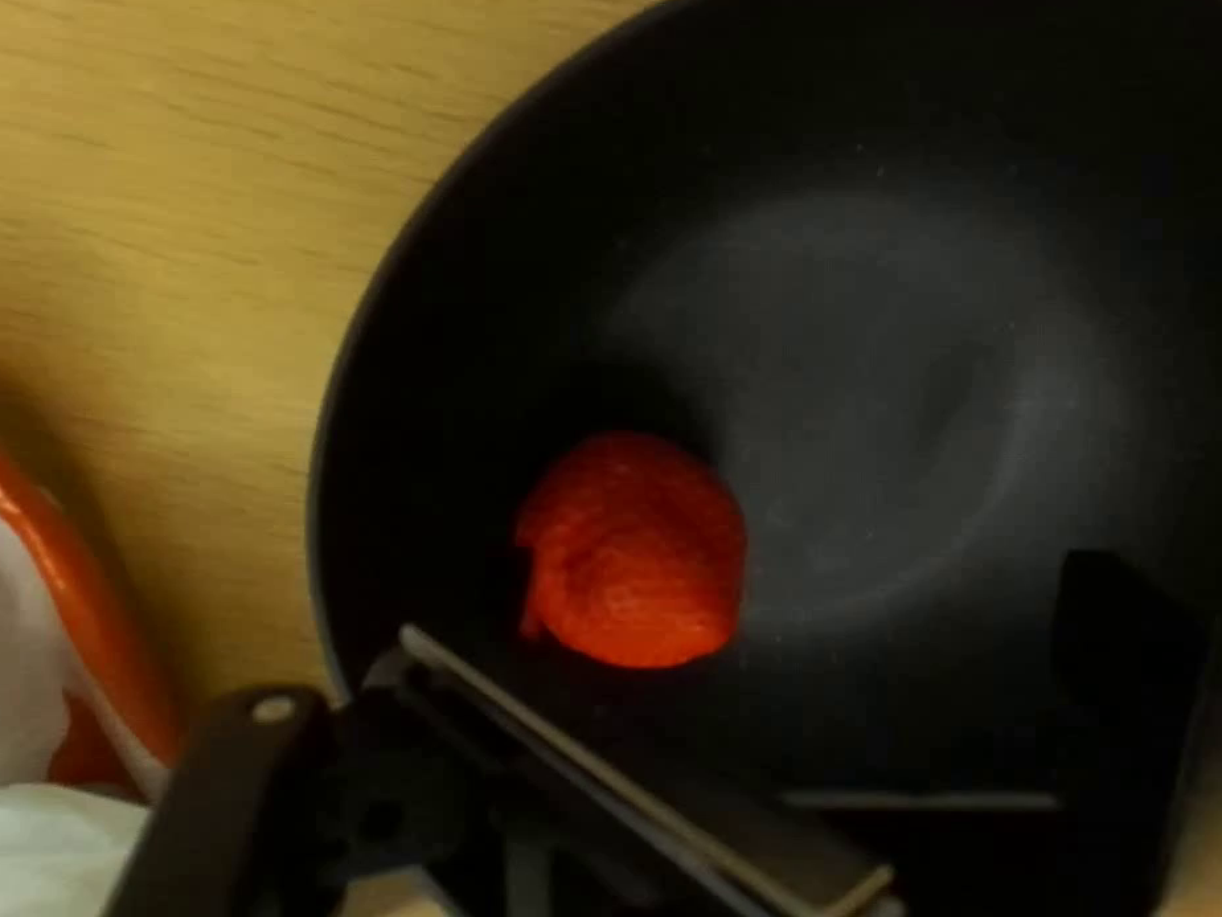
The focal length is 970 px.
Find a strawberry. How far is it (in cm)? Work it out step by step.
Location: (632, 535)
Edges: (630, 433), (630, 667)
Apparent size = 667 − 433 = 234 px
True size ≈ 4.1 cm
Depth = focal length × true size ÷ apparent size = 970 × 4.1 ÷ 234 = 17.0 cm
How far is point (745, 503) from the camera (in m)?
0.20
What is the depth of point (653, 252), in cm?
17.8
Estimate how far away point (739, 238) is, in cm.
18.0
